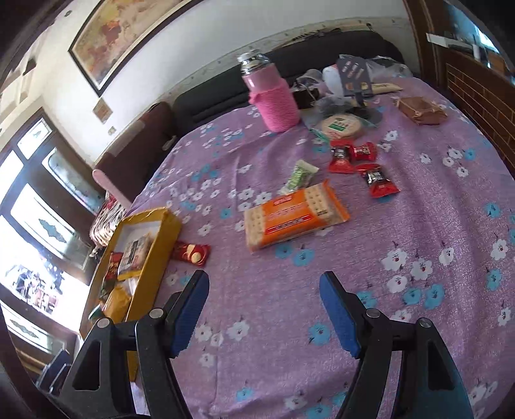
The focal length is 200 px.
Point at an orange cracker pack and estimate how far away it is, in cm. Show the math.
Location: (312, 208)
Endpoints: (245, 230), (337, 200)
Size in the image = √((337 - 245)² + (230 - 200)²) = 97 px
True size ≈ 11.9 cm
Distance = focal length × true size / size in the image = 200 × 11.9 / 97 = 24.5 cm
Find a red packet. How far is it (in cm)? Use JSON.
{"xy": [379, 185], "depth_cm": 21.2}
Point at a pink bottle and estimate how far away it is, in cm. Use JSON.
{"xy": [270, 93], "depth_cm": 32.2}
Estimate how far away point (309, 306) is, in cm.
18.1
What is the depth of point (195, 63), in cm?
124.2
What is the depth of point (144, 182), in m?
1.371
